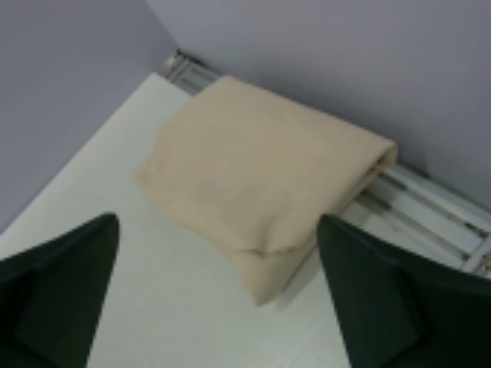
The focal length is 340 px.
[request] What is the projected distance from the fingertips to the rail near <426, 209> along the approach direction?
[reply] Approximately 12.4 cm.
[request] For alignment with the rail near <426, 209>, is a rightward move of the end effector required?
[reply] Yes.
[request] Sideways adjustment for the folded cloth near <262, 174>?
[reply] Right: 5.6 cm.
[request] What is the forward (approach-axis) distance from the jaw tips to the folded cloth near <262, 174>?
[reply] Approximately 17.4 cm.
